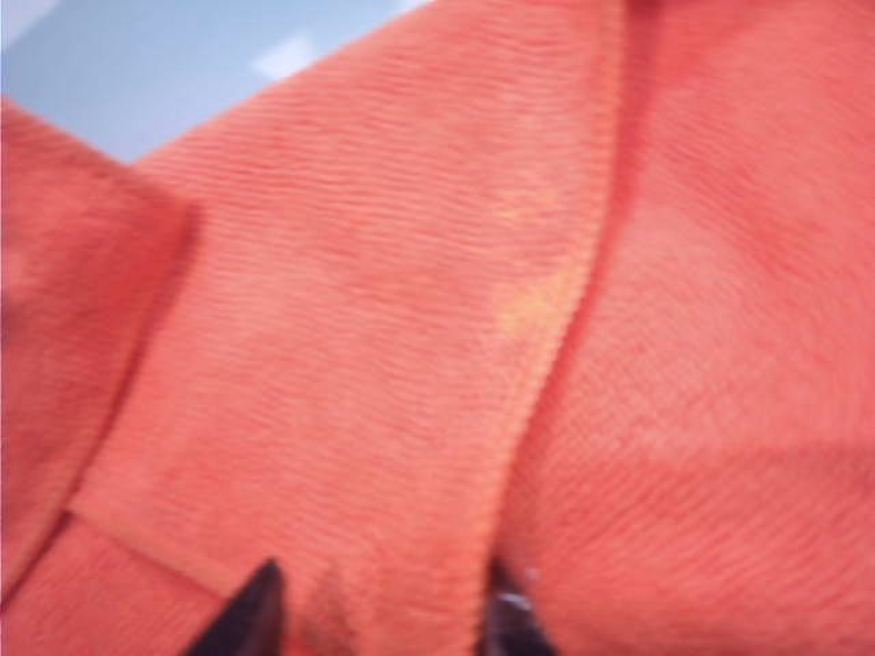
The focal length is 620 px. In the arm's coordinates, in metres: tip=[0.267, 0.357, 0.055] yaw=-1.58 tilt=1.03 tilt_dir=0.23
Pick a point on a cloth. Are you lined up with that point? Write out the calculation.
Cloth: pixel (512, 283)
Spot straight below the gripper: (408, 571)
Gap right in the picture ≈ 0.019 m
Gap up in the picture ≈ 0.050 m
Picture right, in the arm's axes = (cos(yaw), sin(yaw)) = (cos(-1.58), sin(-1.58)) = (-0.009, -1.000)
Picture up, in the arm's axes = (-sin(yaw), cos(yaw)) = (1.000, -0.009)
Move = gap right × picture right + gap up × picture up = 0.019 × (-0.009, -1.000) + 0.050 × (1.000, -0.009) = (0.050, -0.019) m
New position = tip + move = (0.267, 0.357) + (0.050, -0.019) = (0.317, 0.338) m
Distance to move = √(0.050² + (-0.019)²) = 0.053 m
Lined up (within 0.02 m)? 0.053 ≥ 0.02, so no
